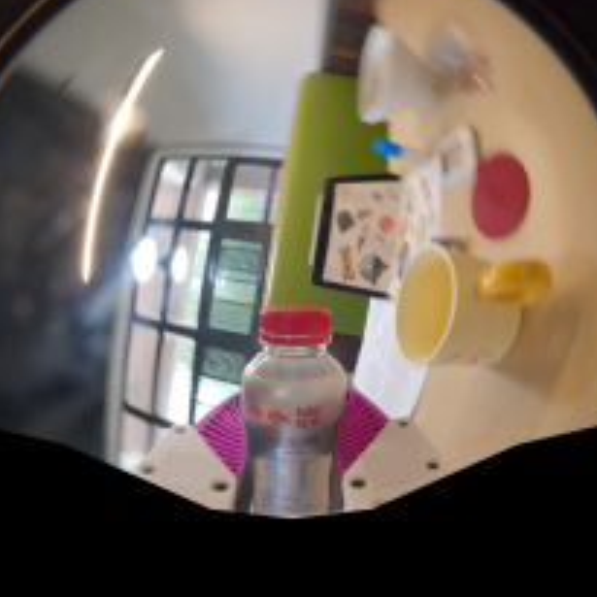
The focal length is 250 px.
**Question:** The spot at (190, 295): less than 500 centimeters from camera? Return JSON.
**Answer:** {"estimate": true}

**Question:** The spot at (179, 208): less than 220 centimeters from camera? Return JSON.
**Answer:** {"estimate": false}

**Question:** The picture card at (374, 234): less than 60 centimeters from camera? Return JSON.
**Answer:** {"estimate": true}

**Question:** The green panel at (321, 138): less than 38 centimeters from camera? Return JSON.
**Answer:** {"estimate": false}

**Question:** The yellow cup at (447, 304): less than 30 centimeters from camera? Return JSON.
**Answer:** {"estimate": true}

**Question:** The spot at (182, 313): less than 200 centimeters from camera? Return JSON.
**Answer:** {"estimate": false}

